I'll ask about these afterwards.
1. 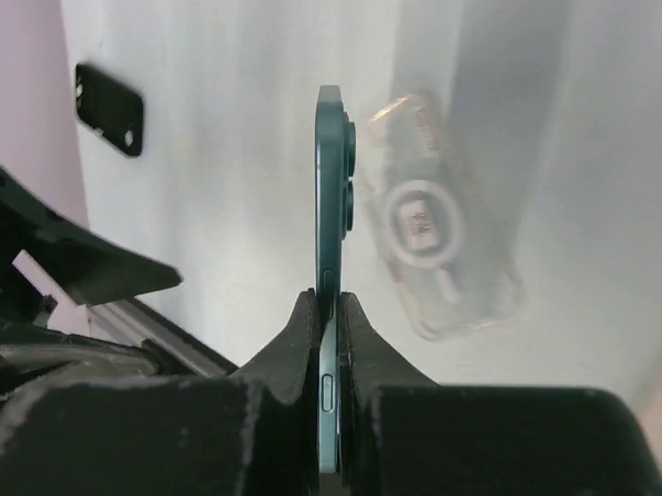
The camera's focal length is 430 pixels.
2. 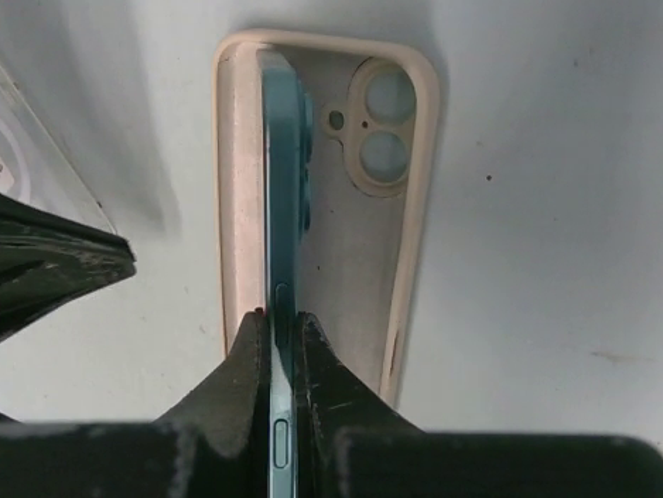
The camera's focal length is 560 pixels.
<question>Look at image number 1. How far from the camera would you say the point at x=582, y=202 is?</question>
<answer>Depth: 21.7 centimetres.</answer>
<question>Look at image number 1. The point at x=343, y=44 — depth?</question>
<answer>I'd say 28.9 centimetres.</answer>
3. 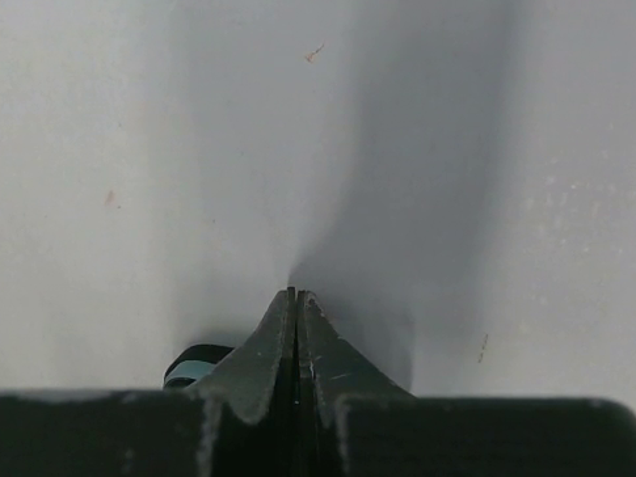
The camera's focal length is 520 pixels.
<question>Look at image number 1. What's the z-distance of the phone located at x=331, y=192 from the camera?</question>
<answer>Its depth is about 11.9 centimetres.</answer>
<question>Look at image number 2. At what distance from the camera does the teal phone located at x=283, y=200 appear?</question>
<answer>I'd estimate 12.0 centimetres.</answer>
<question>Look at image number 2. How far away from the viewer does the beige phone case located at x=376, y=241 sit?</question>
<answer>Its depth is about 18.4 centimetres.</answer>
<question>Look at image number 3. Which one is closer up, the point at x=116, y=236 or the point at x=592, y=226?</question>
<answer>The point at x=592, y=226, by the look of it.</answer>
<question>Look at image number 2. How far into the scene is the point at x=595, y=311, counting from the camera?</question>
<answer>About 15.8 centimetres.</answer>
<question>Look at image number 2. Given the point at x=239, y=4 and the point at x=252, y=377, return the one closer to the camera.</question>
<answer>Looks like the point at x=252, y=377.</answer>
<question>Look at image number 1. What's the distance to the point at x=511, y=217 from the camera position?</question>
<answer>The point at x=511, y=217 sits about 24.2 centimetres away.</answer>
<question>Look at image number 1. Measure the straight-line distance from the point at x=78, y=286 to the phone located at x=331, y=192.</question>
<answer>Roughly 22.6 centimetres.</answer>
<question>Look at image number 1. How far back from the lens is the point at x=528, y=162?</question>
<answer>The point at x=528, y=162 sits about 23.0 centimetres away.</answer>
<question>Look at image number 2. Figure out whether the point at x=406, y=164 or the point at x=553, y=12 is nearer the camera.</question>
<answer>The point at x=553, y=12, I think.</answer>
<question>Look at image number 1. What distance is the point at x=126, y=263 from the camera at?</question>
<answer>Depth: 26.4 centimetres.</answer>
